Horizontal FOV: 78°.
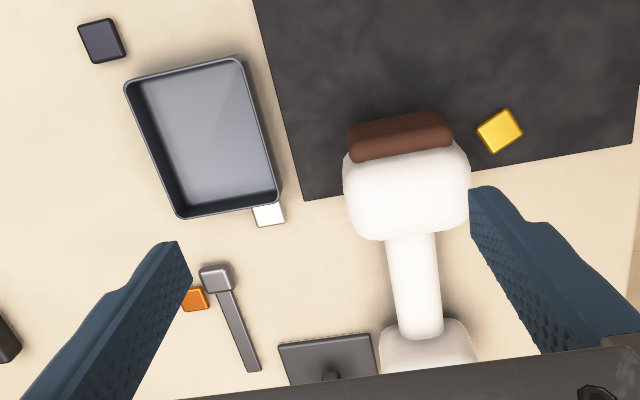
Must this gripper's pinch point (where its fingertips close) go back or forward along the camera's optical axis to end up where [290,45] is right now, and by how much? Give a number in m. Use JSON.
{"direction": "forward", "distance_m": 0.196}

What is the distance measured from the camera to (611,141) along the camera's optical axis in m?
0.376

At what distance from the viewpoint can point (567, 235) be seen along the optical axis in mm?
426

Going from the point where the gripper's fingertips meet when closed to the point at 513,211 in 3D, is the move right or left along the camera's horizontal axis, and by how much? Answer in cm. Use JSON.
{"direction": "right", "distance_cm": 5.9}

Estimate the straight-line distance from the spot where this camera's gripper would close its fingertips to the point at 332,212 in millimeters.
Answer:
271

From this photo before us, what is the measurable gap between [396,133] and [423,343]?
244 mm

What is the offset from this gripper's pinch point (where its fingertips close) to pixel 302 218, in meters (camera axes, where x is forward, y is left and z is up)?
(0.275, 0.019, -0.006)

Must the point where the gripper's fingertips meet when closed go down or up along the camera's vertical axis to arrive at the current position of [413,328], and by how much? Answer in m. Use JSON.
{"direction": "down", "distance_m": 0.125}

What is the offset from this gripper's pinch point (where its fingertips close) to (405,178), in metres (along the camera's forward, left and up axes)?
(0.152, -0.065, 0.031)

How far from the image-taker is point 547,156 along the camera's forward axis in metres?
0.385

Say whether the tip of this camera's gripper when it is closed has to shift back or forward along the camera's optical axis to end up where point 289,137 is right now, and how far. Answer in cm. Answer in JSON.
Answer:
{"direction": "forward", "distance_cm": 23.2}

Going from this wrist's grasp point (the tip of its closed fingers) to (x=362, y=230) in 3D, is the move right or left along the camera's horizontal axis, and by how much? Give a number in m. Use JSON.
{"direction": "right", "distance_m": 0.035}

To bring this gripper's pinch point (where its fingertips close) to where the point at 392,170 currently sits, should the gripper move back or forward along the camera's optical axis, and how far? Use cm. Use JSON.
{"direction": "forward", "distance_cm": 15.5}

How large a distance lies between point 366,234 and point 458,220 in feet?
0.246

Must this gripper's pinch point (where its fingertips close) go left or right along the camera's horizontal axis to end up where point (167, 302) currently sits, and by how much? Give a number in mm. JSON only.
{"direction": "left", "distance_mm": 55}

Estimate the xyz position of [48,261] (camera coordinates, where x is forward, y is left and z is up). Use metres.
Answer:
(0.467, 0.318, -0.072)

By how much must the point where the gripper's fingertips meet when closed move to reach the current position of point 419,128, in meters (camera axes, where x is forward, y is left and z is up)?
(0.162, -0.079, 0.071)

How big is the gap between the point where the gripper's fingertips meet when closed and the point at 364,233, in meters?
0.183

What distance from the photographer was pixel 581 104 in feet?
1.189
